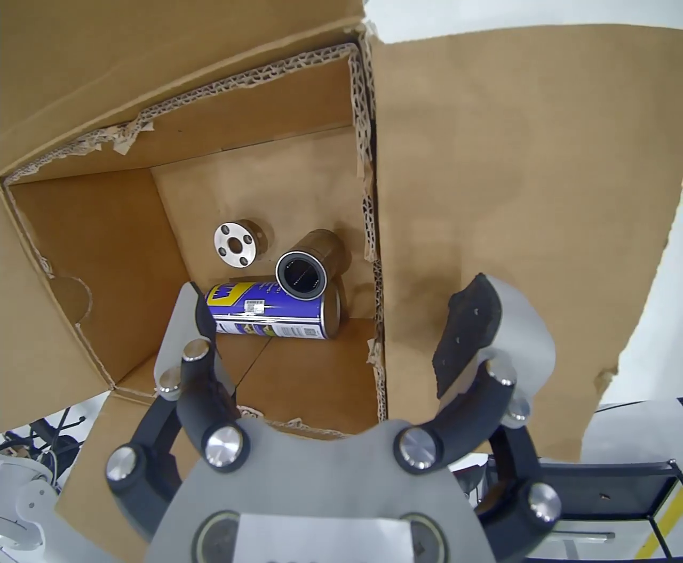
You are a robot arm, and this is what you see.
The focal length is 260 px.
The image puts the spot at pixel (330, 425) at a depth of 19 centimetres.
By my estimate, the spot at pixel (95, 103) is 12 centimetres from the camera.
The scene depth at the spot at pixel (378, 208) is 11 centimetres.
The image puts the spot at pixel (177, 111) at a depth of 13 centimetres.
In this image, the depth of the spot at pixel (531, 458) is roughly 7 centimetres.
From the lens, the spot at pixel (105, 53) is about 9 centimetres away.
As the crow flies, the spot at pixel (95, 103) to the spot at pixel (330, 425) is 25 centimetres.
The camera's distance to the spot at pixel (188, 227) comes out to 34 centimetres.
